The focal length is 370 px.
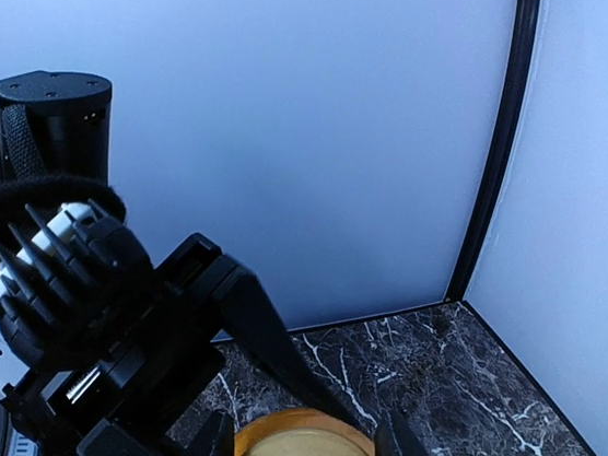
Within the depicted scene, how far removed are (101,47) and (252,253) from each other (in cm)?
37.2

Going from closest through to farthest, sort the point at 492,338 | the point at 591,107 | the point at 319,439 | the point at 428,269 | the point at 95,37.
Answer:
1. the point at 319,439
2. the point at 95,37
3. the point at 591,107
4. the point at 492,338
5. the point at 428,269

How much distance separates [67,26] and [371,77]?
1.358ft

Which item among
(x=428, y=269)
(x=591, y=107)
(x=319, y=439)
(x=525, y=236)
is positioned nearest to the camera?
(x=319, y=439)

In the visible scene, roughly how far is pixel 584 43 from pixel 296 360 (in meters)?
0.623

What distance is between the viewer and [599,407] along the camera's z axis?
0.421 metres

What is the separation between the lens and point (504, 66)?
0.558 metres

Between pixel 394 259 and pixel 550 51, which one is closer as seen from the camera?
pixel 550 51

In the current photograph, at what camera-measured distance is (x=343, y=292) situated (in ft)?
2.247

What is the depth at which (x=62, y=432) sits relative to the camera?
33.7cm

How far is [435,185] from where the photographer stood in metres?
0.635

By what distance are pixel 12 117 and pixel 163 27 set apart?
34.5cm

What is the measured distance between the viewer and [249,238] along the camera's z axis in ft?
1.868

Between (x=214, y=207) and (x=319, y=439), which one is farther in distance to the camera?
(x=214, y=207)

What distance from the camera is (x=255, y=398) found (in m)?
0.504

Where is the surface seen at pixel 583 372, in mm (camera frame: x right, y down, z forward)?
(459, 233, 464)

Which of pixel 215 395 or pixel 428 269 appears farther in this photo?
pixel 428 269

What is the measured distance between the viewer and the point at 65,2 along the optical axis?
33.1 centimetres

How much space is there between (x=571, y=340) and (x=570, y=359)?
0.033 metres

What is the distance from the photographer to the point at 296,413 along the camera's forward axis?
3.64 inches

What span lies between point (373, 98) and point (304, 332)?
40.0 centimetres

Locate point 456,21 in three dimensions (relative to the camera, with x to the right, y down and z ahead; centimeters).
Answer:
(23.8, -32.5, 49.4)

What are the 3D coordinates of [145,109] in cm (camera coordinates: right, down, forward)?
(-20.0, -15.1, 43.2)
